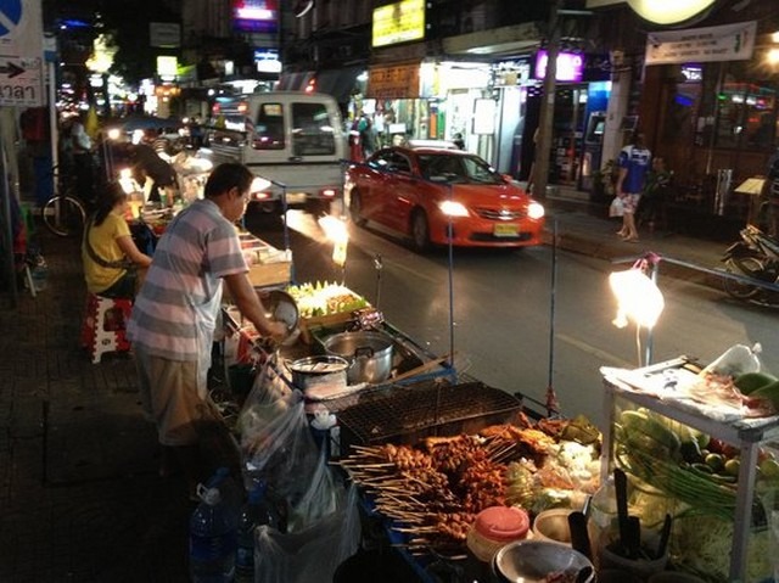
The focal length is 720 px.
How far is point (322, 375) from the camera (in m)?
4.285
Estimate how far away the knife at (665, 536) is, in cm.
256.2
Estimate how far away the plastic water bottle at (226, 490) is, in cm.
402.3
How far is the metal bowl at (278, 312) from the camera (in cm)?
504.3
